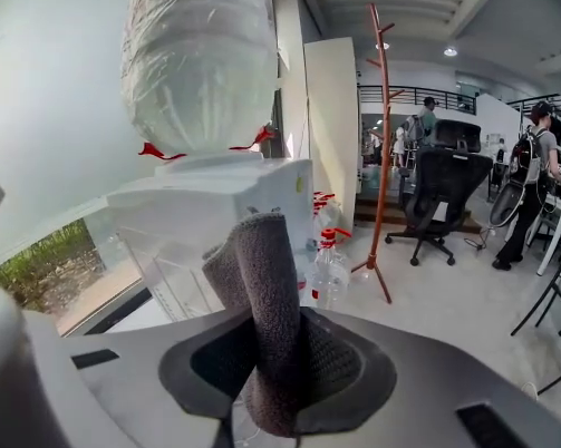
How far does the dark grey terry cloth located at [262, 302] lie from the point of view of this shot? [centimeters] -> About 8.2 centimeters
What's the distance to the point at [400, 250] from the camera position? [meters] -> About 1.382 meters
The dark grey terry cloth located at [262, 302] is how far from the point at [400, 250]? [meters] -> About 1.743 meters
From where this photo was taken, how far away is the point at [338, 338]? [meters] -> About 0.064 meters
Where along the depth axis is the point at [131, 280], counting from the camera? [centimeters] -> About 57.8 centimeters
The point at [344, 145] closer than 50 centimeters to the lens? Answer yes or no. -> No
